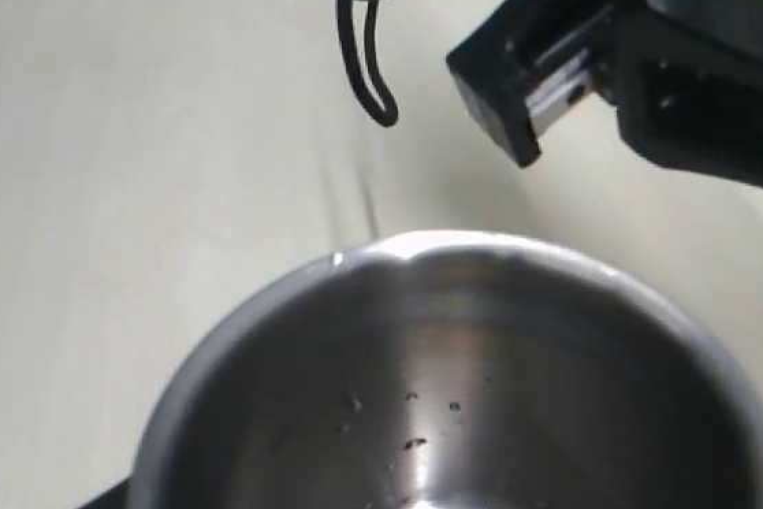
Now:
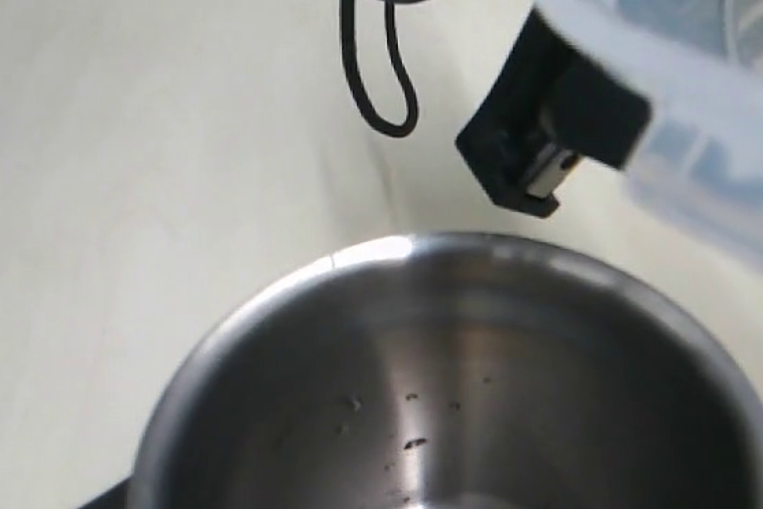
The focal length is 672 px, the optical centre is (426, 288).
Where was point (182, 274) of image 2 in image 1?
[233, 278]
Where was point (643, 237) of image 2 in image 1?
[647, 203]
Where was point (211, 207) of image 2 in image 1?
[248, 214]
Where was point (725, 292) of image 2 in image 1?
[727, 247]
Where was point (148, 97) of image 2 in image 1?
[174, 115]
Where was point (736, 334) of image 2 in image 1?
[740, 285]
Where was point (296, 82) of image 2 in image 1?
[308, 86]
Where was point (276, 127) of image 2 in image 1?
[296, 132]
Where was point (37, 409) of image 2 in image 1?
[127, 410]
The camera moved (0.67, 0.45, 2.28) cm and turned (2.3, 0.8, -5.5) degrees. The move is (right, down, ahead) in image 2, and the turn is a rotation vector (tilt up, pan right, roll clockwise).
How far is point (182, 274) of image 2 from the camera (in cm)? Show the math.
Match in image 1: (233, 278)
Lens distortion: small
With the camera's turn undone = (233, 278) rotated by (-2.3, -0.8, 5.5) degrees = (223, 286)
Parallax in x = 223 - 182 = 41 px
Pixels from centre = 223 - 426 = -203 px
Depth = (focal length * move right - pixels from centre * move ahead) / parallax = (672 * 0.67 - (-203) * 2.28) / 41 = (450.24 - (-462.84)) / 41 = 913.08 / 41 = 22.3 cm
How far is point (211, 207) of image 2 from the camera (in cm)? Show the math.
Match in image 1: (248, 214)
Lens distortion: small
With the camera's turn undone = (248, 214) rotated by (-2.3, -0.8, 5.5) degrees = (245, 224)
Parallax in x = 245 - 211 = 34 px
Pixels from centre = 245 - 426 = -181 px
Depth = (focal length * move right - pixels from centre * move ahead) / parallax = (672 * 0.67 - (-181) * 2.28) / 34 = (450.24 - (-412.68)) / 34 = 862.92 / 34 = 25.4 cm
